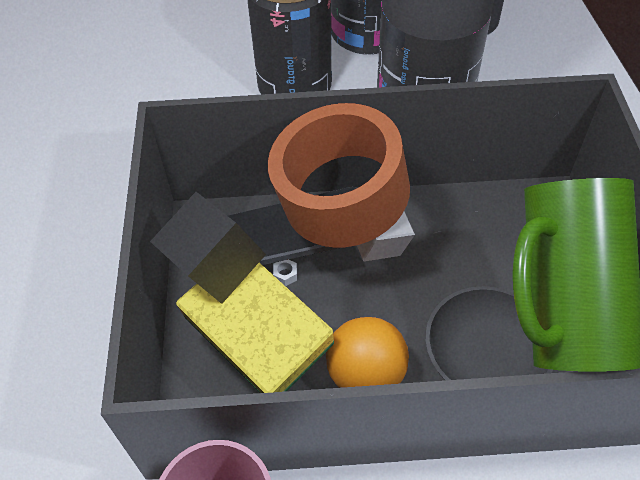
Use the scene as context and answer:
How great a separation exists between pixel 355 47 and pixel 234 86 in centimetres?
13.6

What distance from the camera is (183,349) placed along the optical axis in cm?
56.6

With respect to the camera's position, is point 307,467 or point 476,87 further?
point 476,87

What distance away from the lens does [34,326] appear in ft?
1.92

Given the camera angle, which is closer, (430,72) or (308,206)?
(308,206)

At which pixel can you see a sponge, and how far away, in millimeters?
[260,330], 493 millimeters

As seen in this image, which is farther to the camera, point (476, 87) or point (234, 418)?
point (476, 87)

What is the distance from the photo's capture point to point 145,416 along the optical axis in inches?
16.49

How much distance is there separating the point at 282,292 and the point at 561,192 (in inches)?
7.84

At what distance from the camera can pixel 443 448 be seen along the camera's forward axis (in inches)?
19.56

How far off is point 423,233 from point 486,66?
0.24 meters

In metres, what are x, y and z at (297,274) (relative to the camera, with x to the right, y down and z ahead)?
(-0.019, 0.029, 0.606)

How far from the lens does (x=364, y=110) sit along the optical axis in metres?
0.53

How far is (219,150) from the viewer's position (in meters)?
0.61

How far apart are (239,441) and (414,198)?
0.29 meters

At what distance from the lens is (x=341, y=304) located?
1.928 ft

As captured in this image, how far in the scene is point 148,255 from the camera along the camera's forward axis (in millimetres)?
536

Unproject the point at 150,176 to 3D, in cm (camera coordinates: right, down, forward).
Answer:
(-13.3, -5.0, 56.1)
